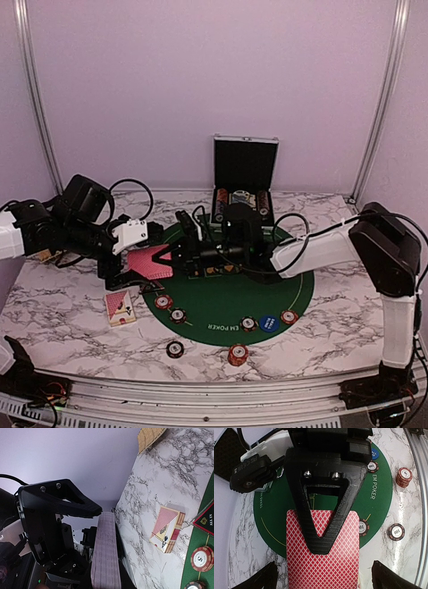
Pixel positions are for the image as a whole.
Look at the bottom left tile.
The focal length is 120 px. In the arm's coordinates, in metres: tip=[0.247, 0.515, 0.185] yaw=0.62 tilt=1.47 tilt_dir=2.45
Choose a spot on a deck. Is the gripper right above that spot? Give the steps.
Deck: pixel (106, 556)
Going straight down, the gripper lands at: (195, 563)
Error right in the picture ≈ 0.033 m (measured in the arm's xy plane; from this camera angle, the point appears left of the landing spot)
Error up in the picture ≈ -0.005 m (measured in the arm's xy plane; from this camera angle, the point appears above the landing spot)
Picture right, in the arm's axes = (cos(yaw), sin(yaw)) = (cos(0.62), sin(0.62)) = (0.814, 0.581)
Picture up, in the arm's axes = (-sin(yaw), cos(yaw)) = (-0.581, 0.814)
Move = error right × picture right + error up × picture up = 0.033 × (0.814, 0.581) + (-0.005) × (-0.581, 0.814) = (0.030, 0.015) m
Goal = tip + move = (0.247, 0.515) + (0.030, 0.015) = (0.277, 0.530) m
Distance to move = √(0.030² + 0.015²) = 0.034 m
Lined up (within 0.02 m)? 0.034 ≥ 0.02, so no
